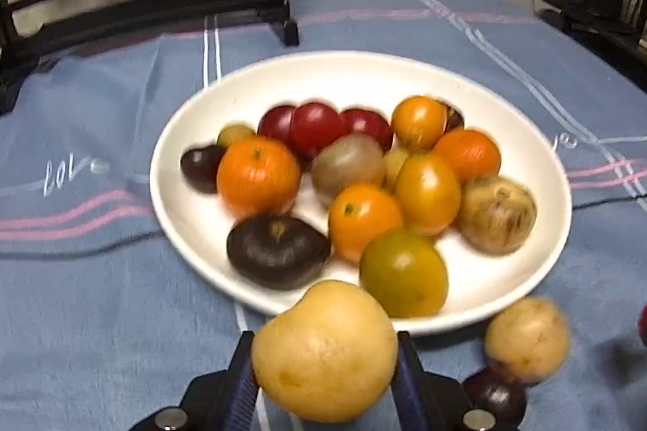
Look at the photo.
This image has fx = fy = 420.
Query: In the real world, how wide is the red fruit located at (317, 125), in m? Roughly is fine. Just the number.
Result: 0.03
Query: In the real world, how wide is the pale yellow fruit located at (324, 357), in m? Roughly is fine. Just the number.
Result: 0.04
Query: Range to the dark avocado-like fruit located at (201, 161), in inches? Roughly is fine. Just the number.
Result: 9
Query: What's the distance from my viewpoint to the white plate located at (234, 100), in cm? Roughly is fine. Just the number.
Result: 29
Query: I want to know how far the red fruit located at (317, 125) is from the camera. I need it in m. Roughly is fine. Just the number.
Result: 0.22
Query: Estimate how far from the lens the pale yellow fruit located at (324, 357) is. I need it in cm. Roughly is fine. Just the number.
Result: 9
